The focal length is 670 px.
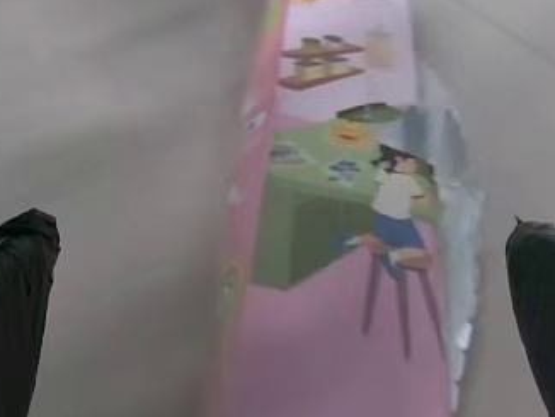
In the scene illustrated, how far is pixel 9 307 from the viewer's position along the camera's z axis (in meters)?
0.079

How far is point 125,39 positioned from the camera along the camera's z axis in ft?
0.986

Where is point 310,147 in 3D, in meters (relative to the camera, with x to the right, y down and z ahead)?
(0.010, -0.019, 0.209)

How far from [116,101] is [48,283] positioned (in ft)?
0.614

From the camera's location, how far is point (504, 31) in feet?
1.177

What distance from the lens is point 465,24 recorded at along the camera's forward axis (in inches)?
14.05

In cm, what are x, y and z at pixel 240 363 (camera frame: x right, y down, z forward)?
(-0.8, 3.6, 15.8)

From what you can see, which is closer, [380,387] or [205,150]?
[380,387]

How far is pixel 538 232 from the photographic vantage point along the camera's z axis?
100 mm

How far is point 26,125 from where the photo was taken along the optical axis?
257 mm

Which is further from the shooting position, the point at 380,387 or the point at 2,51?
the point at 2,51

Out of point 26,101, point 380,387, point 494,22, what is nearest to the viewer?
point 380,387

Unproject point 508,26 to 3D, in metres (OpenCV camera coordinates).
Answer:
(0.122, -0.097, 0.362)

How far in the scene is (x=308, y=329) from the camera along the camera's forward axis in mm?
168

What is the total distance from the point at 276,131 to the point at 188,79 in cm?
9.6

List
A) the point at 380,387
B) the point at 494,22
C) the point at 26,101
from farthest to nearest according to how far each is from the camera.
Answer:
the point at 494,22 > the point at 26,101 > the point at 380,387

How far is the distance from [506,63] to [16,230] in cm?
29.8

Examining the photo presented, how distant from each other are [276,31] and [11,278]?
7.44 inches

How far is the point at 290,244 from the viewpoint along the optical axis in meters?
0.183

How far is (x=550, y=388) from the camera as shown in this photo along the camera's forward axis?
92mm

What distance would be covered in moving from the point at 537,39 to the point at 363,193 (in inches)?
8.26

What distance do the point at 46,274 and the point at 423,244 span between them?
0.123 metres
